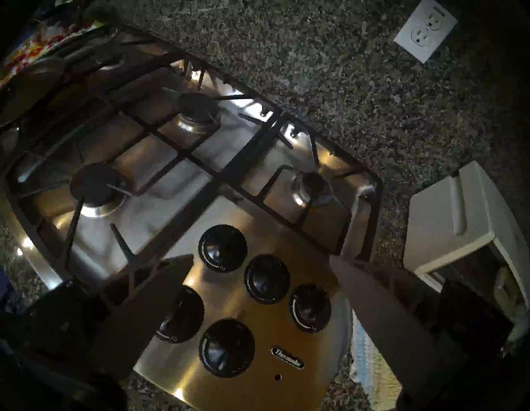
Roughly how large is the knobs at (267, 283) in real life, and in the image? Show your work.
True size: about 6.8 cm
Opposite edges: (267, 254), (267, 304)
Size in pixels = 304 - 254 = 50 px
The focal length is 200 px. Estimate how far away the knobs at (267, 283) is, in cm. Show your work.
Depth = focal length * true size / size in pixels = 200 * 6.8 / 50 = 27.2 cm
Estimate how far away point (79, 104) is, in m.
0.288
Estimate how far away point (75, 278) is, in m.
0.191
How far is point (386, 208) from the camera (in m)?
0.439
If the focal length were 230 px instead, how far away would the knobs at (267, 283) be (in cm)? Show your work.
Depth = focal length * true size / size in pixels = 230 * 6.8 / 50 = 31.3 cm
